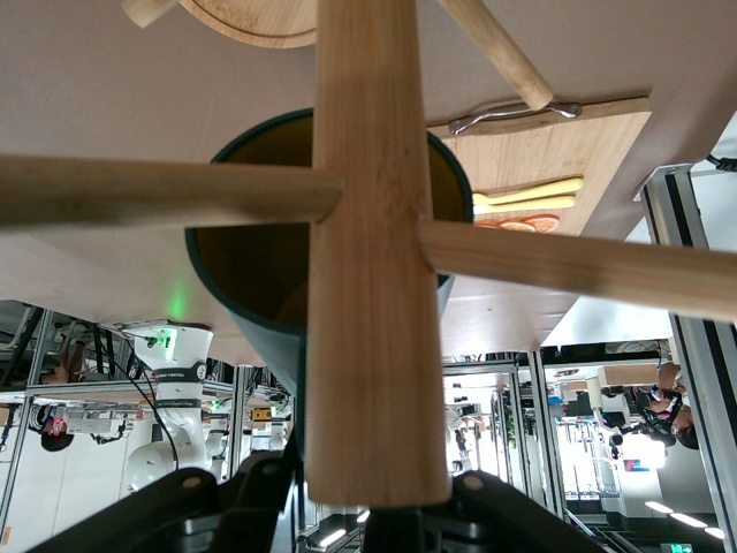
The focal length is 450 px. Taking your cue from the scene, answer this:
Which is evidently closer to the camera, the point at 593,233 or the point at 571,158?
the point at 571,158

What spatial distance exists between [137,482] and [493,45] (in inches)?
43.02

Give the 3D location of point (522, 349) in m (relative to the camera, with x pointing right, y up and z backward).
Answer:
(0.552, -0.251, -1.641)

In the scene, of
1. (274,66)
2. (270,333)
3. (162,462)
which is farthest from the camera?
(162,462)

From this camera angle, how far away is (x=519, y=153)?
0.45 metres

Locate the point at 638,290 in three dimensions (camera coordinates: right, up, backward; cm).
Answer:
(3.9, -0.1, -6.5)

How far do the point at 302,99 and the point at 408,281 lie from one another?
35.9cm

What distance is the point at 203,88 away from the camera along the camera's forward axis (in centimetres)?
37.5

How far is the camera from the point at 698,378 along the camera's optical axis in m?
0.45

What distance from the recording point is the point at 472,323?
4.056ft

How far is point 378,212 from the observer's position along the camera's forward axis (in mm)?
80

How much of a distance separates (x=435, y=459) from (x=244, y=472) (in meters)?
0.07

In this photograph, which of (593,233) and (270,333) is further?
(593,233)

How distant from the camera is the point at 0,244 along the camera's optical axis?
65.7 centimetres

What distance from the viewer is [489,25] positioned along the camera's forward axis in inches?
5.88

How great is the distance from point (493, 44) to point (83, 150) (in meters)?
0.45

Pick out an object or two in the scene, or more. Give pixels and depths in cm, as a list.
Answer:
- cup (249, 271): 15.4 cm

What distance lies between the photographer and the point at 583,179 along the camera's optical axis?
0.49m
